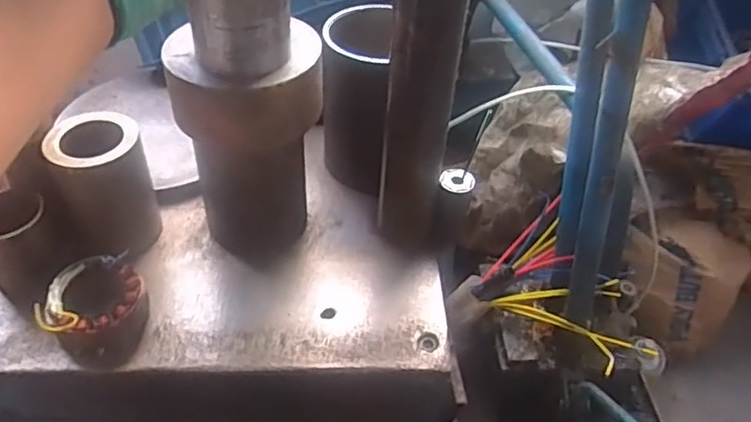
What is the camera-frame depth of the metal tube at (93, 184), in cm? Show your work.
Edges: (97, 111), (136, 258)
Physical size across the view: about 15.9 cm
Apparent size = sqrt((136 - 97)^2 + (258 - 111)^2) = 152 px
Focal length: about 610 px
Depth = focal length * physical size / apparent size = 610 * 15.9 / 152 = 63.8 cm
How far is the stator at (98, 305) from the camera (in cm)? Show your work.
Edges: (33, 311), (149, 311)
Physical size across the view: about 10.9 cm
Apparent size = 149 - 33 = 116 px
Depth = focal length * physical size / apparent size = 610 * 10.9 / 116 = 57.3 cm
